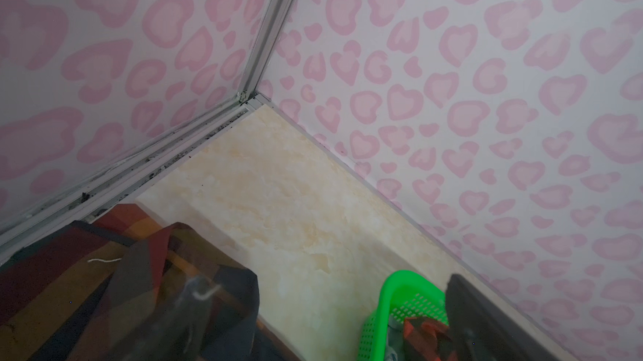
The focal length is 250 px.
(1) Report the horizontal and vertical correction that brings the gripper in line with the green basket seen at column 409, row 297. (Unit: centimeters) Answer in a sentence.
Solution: Relative to where the gripper currently aims, the green basket seen at column 409, row 297 lies 12.8 cm to the right and 26.3 cm down.
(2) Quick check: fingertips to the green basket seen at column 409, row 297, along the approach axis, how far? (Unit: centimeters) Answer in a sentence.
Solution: For the fingertips to be even with the green basket seen at column 409, row 297, the arm must advance 17.3 cm.
